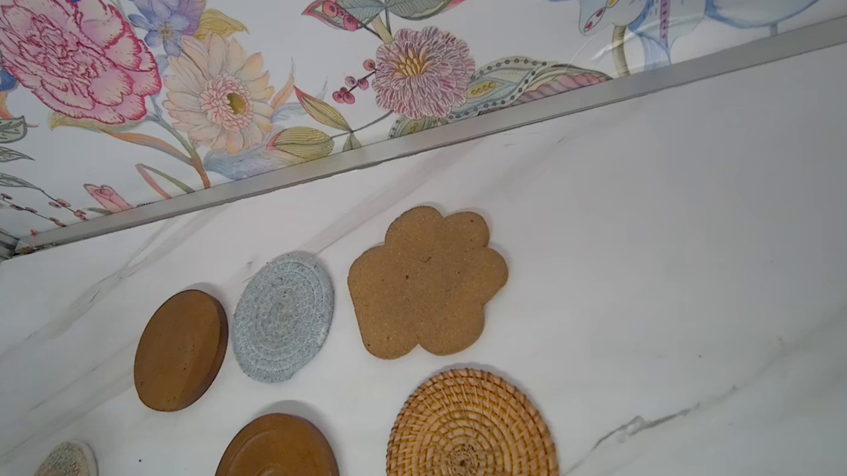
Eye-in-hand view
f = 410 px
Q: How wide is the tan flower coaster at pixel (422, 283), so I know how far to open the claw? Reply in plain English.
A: The width of the tan flower coaster at pixel (422, 283) is 12.0cm.
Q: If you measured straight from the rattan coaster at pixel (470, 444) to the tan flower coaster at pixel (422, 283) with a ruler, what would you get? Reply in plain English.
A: The direct distance between the rattan coaster at pixel (470, 444) and the tan flower coaster at pixel (422, 283) works out to 11.1cm.
